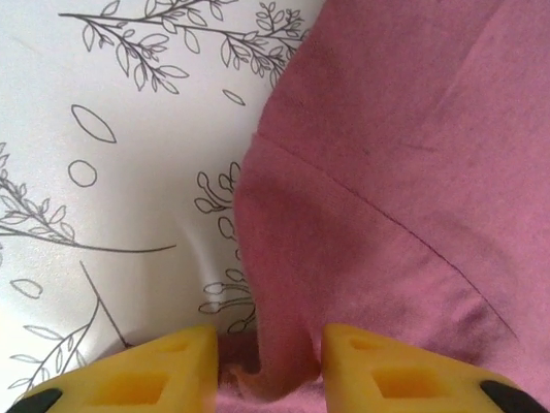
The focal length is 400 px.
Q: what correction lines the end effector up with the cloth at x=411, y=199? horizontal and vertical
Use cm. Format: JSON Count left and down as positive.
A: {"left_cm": -3.6, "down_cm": -2.6}
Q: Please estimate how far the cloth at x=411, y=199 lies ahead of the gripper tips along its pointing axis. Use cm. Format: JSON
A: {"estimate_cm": 2.3}
